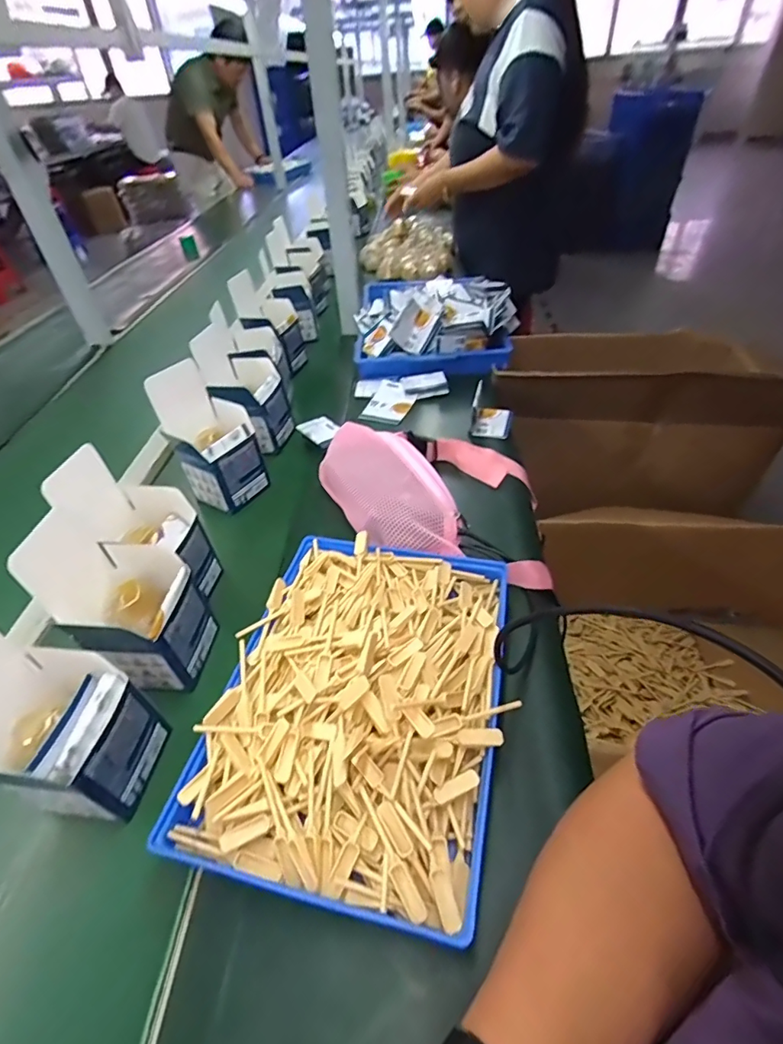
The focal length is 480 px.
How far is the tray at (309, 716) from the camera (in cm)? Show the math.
Edge pixels: (421, 557), (316, 907)
True size: about 32.1 cm
Size in pixels = sqrt((421 - 316)^2 + (907 - 557)^2) = 365 px
Depth = focal length * true size / size in pixels = 480 * 32.1 / 365 = 42.2 cm
